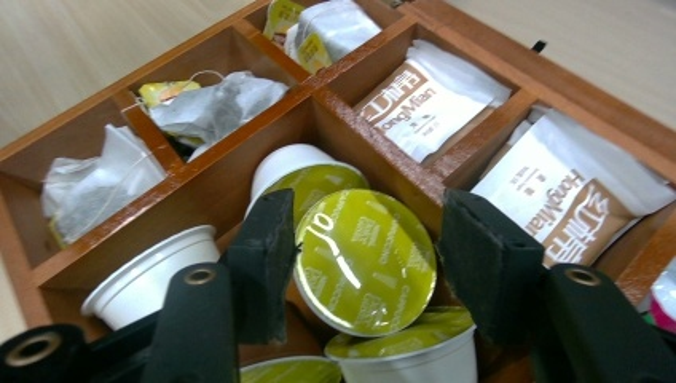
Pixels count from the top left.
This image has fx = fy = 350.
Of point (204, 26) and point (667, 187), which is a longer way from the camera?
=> Point (204, 26) is deeper.
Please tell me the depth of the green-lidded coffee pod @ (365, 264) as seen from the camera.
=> 11.8 centimetres from the camera.
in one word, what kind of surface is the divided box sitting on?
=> table
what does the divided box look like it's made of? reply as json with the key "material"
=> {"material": "wood"}
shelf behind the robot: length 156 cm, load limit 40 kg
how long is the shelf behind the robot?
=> the shelf is 156 cm long.
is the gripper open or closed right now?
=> it's open
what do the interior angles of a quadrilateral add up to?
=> they add up to 360 degrees.
